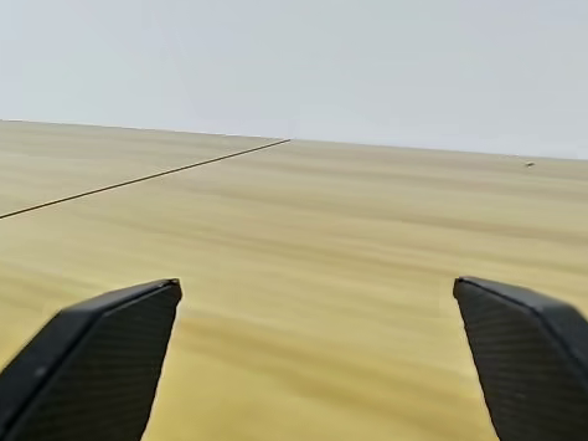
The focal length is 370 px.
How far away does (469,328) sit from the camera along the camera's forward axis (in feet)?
0.297

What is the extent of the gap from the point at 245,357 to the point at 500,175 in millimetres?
424

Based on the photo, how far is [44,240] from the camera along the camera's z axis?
280mm

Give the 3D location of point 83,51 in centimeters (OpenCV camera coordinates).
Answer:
(-37.0, -29.6, 69.5)

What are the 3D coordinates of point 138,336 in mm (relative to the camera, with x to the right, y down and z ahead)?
(-33, 25, 80)

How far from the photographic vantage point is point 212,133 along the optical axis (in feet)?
2.251

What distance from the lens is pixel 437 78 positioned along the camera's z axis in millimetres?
526

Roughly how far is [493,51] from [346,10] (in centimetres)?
20.1

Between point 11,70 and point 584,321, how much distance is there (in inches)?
37.74

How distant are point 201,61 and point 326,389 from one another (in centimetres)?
61.0

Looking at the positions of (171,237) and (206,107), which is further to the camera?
(206,107)

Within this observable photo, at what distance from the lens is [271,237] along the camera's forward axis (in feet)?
0.938

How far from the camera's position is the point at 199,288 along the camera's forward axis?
0.218 meters

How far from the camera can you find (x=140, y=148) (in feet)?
1.952

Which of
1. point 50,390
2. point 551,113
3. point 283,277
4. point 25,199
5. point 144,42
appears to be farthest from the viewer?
point 144,42

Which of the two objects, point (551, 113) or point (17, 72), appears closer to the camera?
point (551, 113)

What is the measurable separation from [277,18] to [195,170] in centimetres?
26.7

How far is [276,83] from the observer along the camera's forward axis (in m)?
0.605

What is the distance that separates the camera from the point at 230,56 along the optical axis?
61.3 centimetres

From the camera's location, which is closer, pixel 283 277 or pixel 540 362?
pixel 540 362

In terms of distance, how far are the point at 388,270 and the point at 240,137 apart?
18.87 inches

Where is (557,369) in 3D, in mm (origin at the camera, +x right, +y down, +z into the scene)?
(42, 24, 58)

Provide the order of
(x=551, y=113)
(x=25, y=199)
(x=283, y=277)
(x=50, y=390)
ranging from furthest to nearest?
(x=551, y=113) > (x=25, y=199) > (x=283, y=277) > (x=50, y=390)
